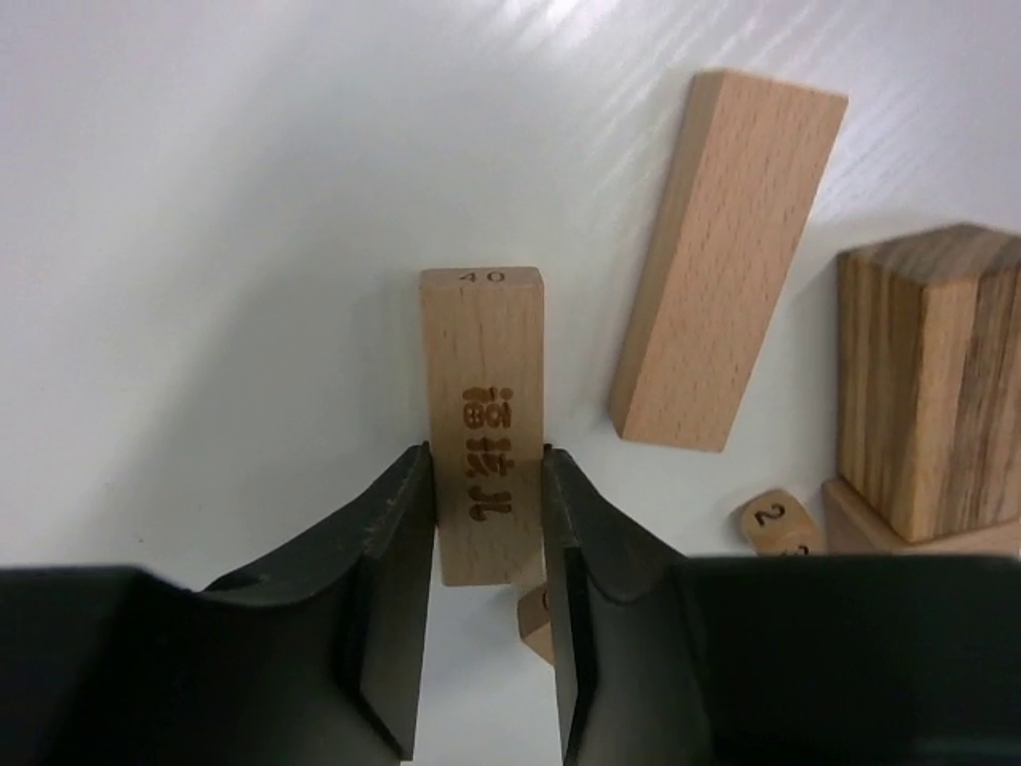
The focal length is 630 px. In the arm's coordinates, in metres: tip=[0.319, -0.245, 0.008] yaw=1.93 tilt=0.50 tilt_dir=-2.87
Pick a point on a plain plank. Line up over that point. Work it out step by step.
Plain plank: pixel (756, 139)
Going straight down, the gripper lands at: (488, 461)
Error right in the image ≈ 0.050 m
Error up in the image ≈ 0.072 m
Image right, in the arm's axes = (cos(yaw), sin(yaw)) = (cos(1.93), sin(1.93)) = (-0.352, 0.936)
Image up, in the arm's axes = (-sin(yaw), cos(yaw)) = (-0.936, -0.352)
Move = error right × image right + error up × image up = 0.050 × (-0.352, 0.936) + 0.072 × (-0.936, -0.352) = (-0.085, 0.021) m
Goal = tip + move = (0.319, -0.245) + (-0.085, 0.021) = (0.234, -0.224) m
Length of the move = √((-0.085)² + 0.021²) = 0.088 m
Lined up already (within 0.02 m)? 0.088 ≥ 0.02, so no
